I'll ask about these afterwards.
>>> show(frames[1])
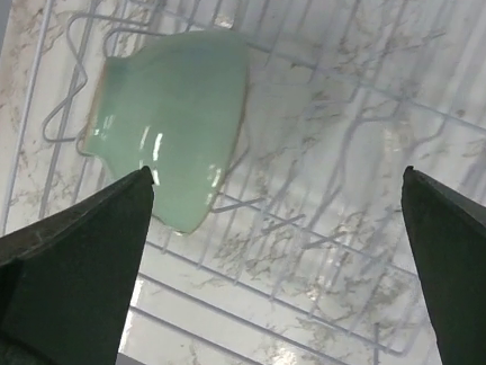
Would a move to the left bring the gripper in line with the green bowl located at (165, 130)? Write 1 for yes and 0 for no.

1

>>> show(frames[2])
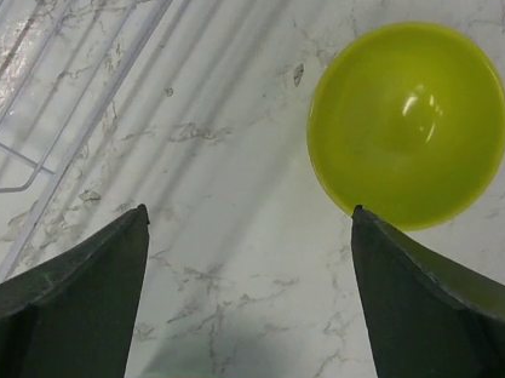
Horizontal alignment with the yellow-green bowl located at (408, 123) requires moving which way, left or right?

Right

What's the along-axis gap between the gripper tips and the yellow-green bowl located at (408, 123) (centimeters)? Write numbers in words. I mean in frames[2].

Thirteen centimetres

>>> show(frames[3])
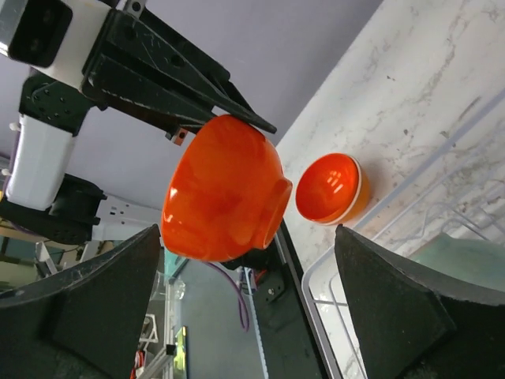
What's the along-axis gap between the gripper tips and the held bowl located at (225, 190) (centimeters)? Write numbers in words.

Four centimetres

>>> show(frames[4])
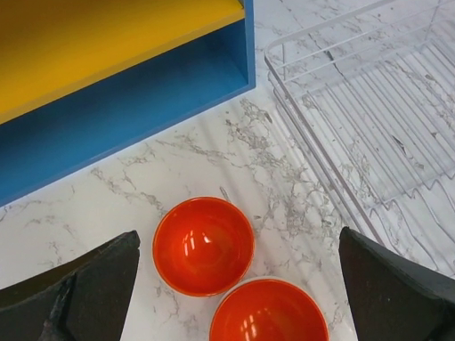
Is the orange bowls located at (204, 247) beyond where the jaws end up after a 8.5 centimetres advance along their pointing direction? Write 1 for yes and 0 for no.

1

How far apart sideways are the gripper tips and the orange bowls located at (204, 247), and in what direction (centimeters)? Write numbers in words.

Four centimetres to the left

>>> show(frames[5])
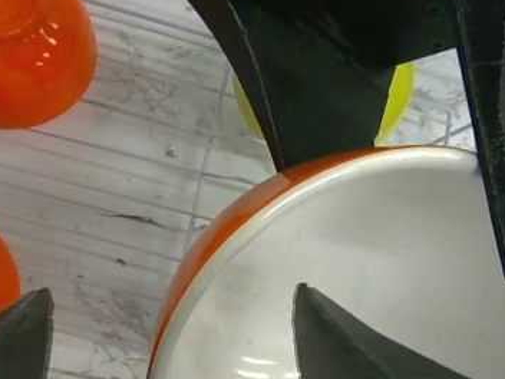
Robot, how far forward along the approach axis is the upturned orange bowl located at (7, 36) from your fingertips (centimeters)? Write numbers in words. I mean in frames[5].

Twenty centimetres

